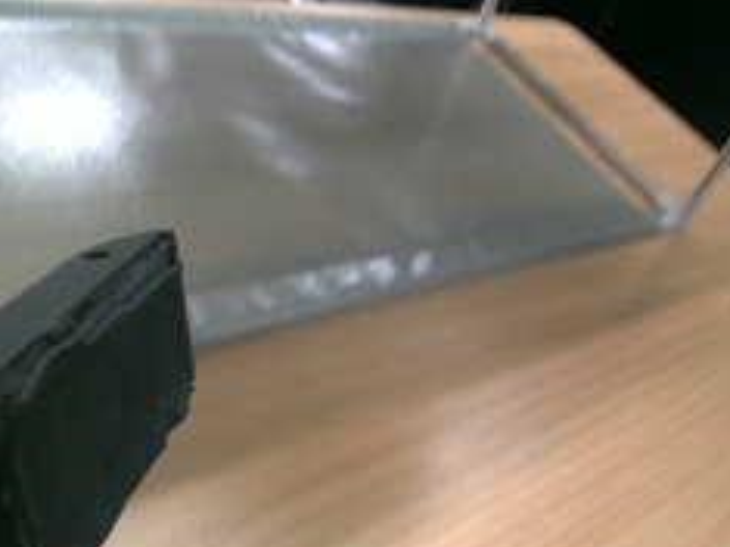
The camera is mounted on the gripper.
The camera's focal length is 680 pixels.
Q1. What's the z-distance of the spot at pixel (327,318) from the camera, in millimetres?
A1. Looks like 317 millimetres.

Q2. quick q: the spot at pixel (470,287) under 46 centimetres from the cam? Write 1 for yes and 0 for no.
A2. 1

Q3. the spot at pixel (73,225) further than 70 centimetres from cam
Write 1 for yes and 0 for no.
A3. 0

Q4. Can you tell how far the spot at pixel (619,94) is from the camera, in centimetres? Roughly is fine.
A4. 61 centimetres from the camera.

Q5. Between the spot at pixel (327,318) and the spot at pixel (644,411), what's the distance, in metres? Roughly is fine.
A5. It's about 0.17 metres.

